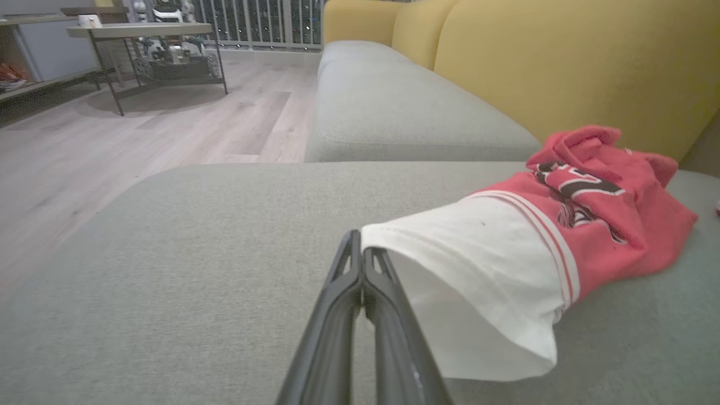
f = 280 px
Q1. Report the depth value at the surface at <223, 319>. Report lengths in millimeters.
A1. 189 millimetres

Q2. Estimate the camera's range to the wood floor at <140, 129>. Report lengths in millimeters.
A2. 1355 millimetres

Q3. Estimate how far from the lens the surface at <278, 122> is. Report lengths in millimeters.
A3. 1518 millimetres

Q4. the depth at the surface at <521, 335> (millimeters)?
A4. 120 millimetres

Q5. Range to the surface at <586, 269> (millimeters)?
A5. 154 millimetres

Q6. Can you tell me whether the surface at <84, 77> or the surface at <252, 50> is closer to the camera?
A6. The surface at <84, 77>

